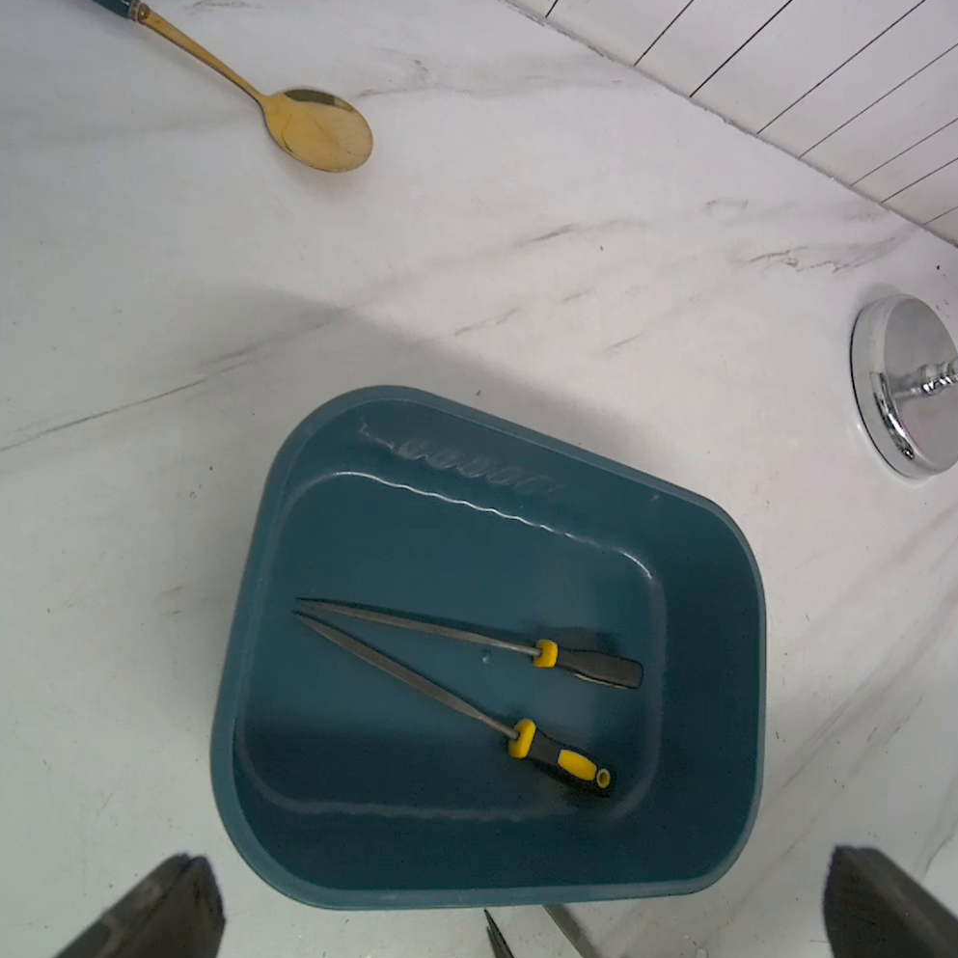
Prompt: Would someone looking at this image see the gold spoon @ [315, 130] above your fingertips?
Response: Yes

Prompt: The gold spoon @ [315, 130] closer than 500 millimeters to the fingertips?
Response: Yes

